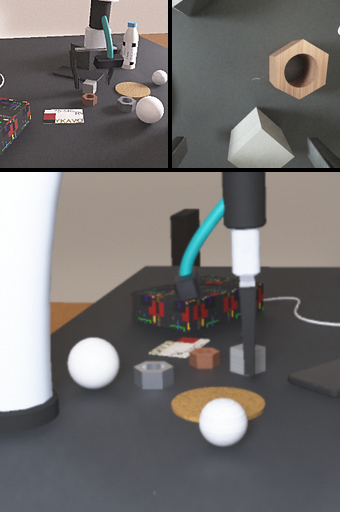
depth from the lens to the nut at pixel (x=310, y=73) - 90 mm
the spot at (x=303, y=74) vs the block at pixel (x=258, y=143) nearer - The block at pixel (x=258, y=143)
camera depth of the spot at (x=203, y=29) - 84 mm
